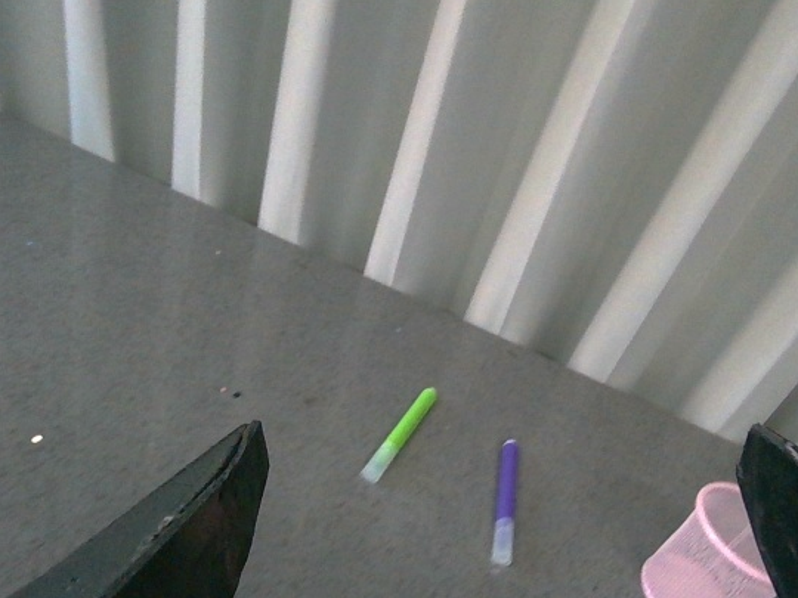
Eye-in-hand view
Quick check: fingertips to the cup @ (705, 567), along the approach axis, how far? 20.4 cm
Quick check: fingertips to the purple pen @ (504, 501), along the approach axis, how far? 28.6 cm
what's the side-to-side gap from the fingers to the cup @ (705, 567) right by 18.1 cm
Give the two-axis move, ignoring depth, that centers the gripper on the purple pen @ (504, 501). right by 4.2 cm and down by 31.6 cm
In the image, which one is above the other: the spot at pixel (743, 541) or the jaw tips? the jaw tips
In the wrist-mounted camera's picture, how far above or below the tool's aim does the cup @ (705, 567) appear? down by 29.9 cm
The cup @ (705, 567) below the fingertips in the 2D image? yes
